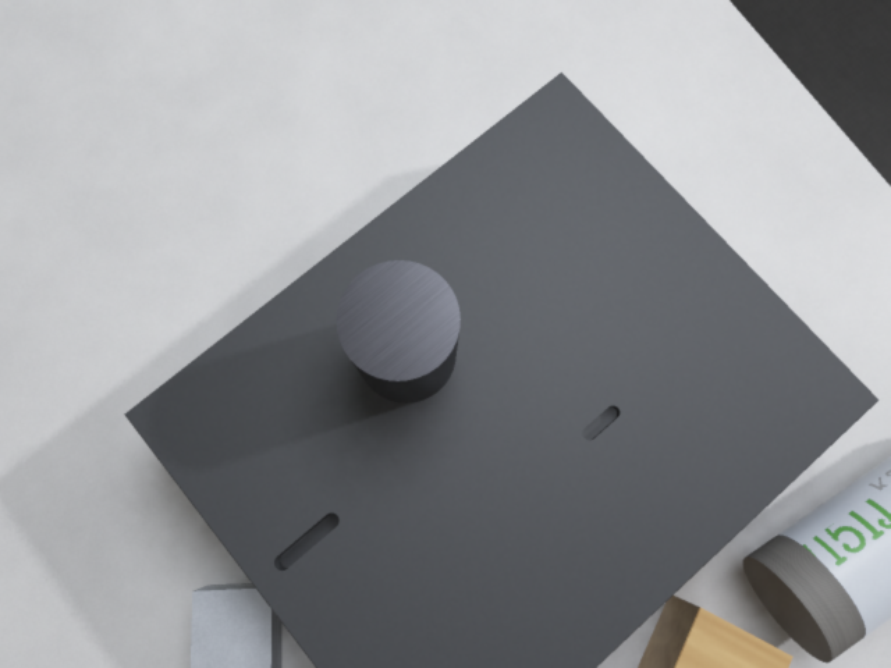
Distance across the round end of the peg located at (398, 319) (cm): 3.4
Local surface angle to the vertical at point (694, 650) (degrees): 90
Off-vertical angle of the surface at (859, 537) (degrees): 58
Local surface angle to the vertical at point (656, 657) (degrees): 0
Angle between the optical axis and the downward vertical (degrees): 12
